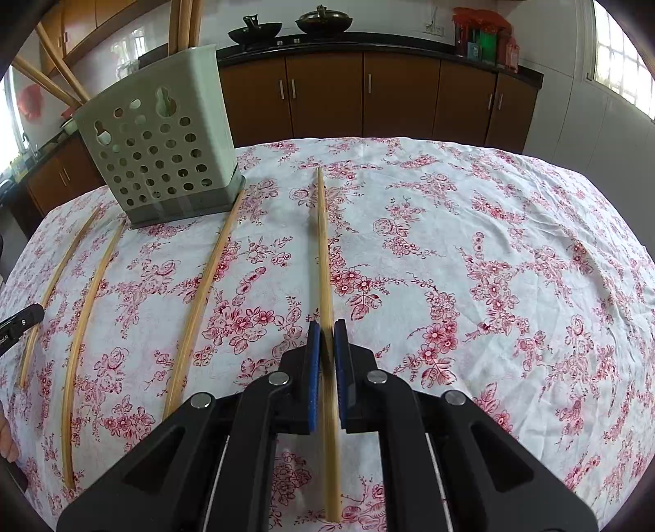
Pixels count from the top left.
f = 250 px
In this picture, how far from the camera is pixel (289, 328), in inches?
5.1 in

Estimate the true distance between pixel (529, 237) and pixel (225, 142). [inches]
10.7 in

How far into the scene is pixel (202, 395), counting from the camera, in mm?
64 mm

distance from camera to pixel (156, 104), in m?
0.116 m

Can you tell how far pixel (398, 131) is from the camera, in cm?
118.4 cm

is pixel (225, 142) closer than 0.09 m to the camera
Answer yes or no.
no

